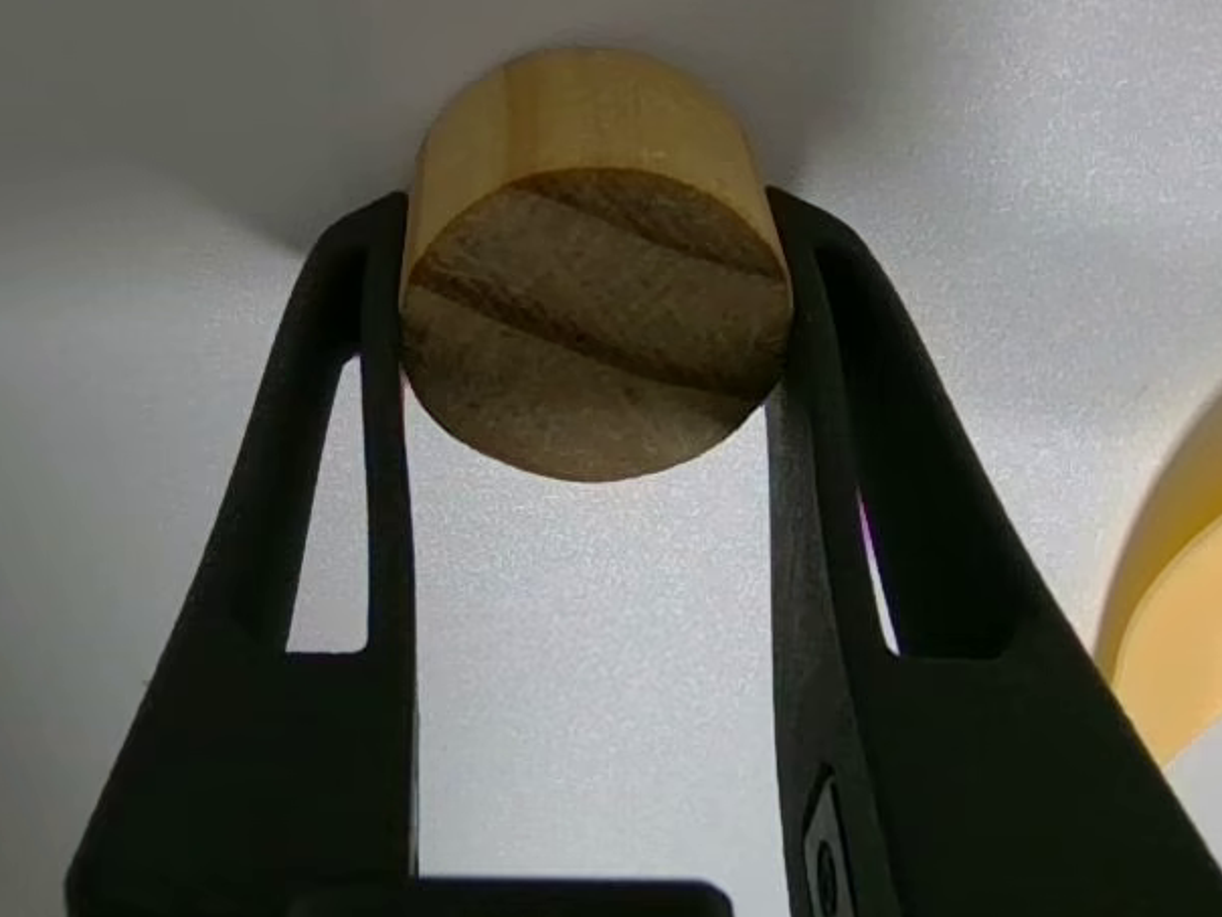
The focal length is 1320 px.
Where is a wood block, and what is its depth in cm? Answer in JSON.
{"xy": [595, 274], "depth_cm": 9.4}
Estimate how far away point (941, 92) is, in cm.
11.5
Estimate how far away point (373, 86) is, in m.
0.111
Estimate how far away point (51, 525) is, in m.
0.142
